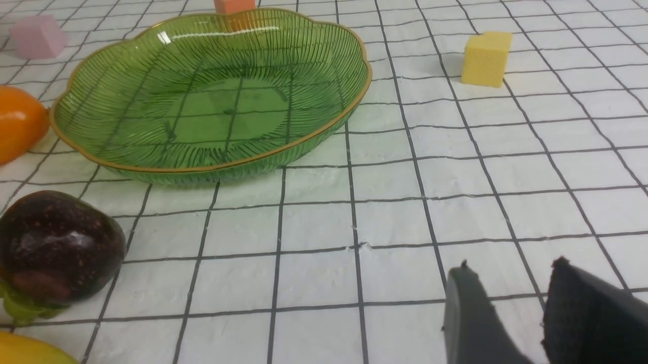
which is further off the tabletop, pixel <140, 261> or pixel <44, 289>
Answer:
It's pixel <44, 289>.
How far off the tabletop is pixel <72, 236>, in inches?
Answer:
It's 1.8 inches up.
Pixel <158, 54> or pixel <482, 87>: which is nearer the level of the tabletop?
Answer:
It's pixel <482, 87>.
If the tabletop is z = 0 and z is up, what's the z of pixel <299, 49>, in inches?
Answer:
It's 0.6 inches up.
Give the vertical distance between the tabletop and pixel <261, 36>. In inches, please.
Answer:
It's 0.9 inches up.
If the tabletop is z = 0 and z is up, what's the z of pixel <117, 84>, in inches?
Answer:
Its height is 0.7 inches.
